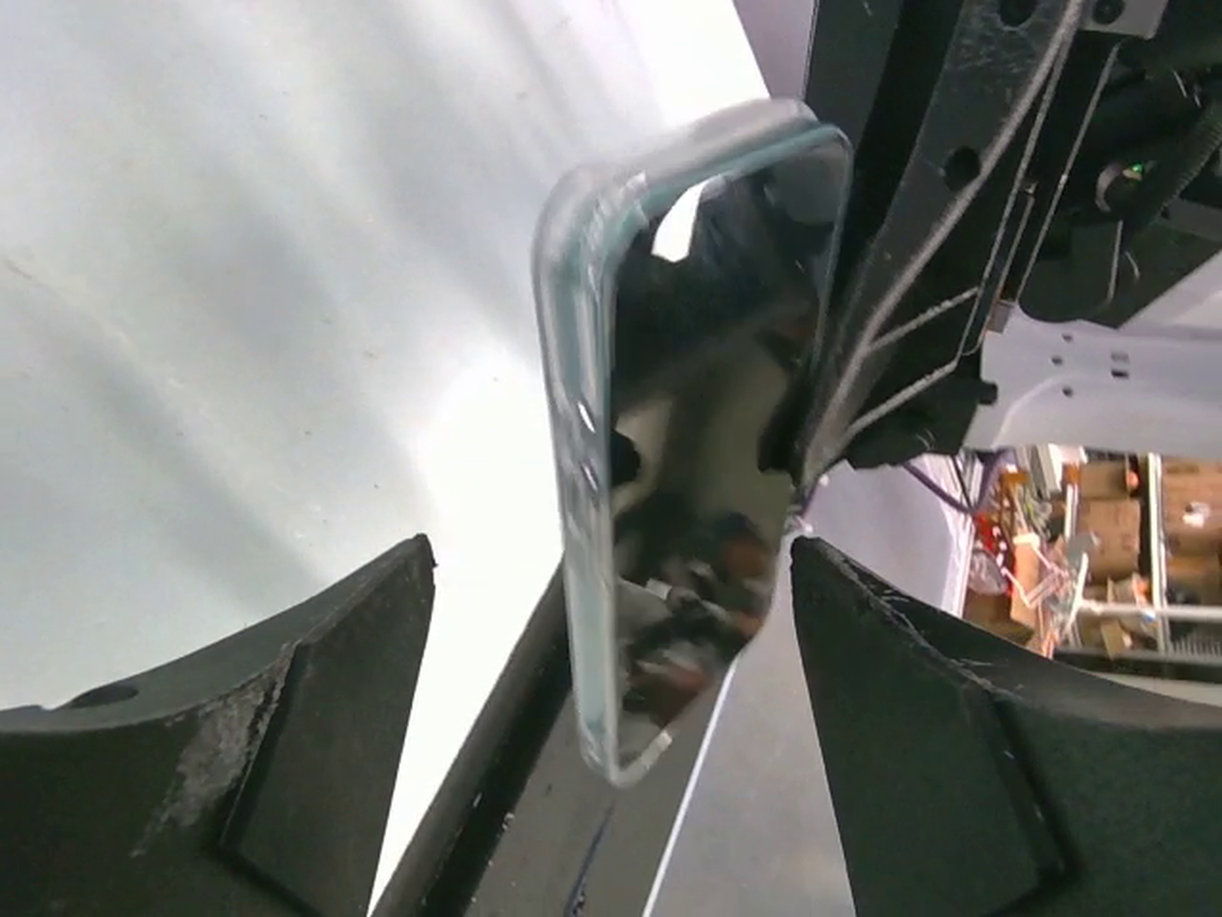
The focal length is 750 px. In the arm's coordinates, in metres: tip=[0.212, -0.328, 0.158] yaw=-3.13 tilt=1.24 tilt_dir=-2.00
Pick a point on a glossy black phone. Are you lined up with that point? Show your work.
Glossy black phone: at (711, 411)
Spot straight below the gripper: (608, 552)
Error right in the picture ≈ 0.008 m
Error up in the picture ≈ 0.028 m
Picture right, in the arm's axes = (cos(yaw), sin(yaw)) = (cos(-3.13), sin(-3.13)) = (-1.000, -0.012)
Picture up, in the arm's axes = (-sin(yaw), cos(yaw)) = (0.012, -1.000)
Move = error right × picture right + error up × picture up = 0.008 × (-1.000, -0.012) + 0.028 × (0.012, -1.000) = (-0.008, -0.028) m
Goal = tip + move = (0.212, -0.328) + (-0.008, -0.028) = (0.204, -0.356) m
Distance to move = √((-0.008)² + (-0.028)²) = 0.029 m
Lined up (within 0.02 m)? 0.029 ≥ 0.02, so no
